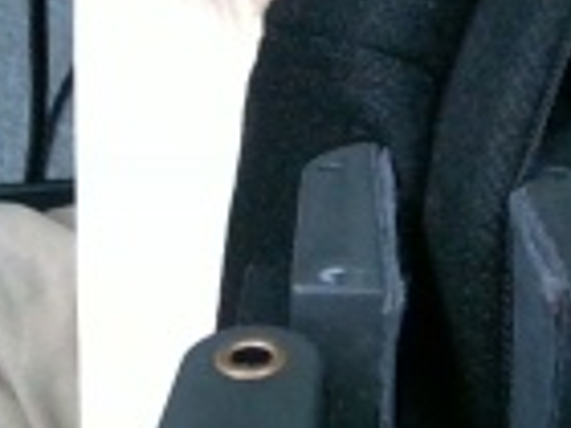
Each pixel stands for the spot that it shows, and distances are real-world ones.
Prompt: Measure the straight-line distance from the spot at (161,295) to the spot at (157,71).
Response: 0.086 m

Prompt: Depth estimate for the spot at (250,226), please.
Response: 0.124 m

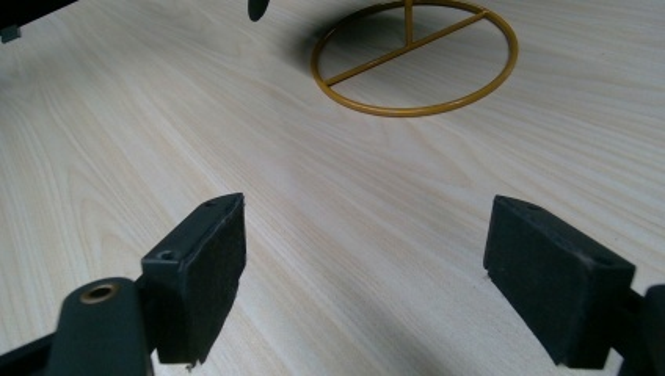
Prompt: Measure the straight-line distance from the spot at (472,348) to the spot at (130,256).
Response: 0.187 m

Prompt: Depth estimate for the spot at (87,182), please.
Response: 0.243 m

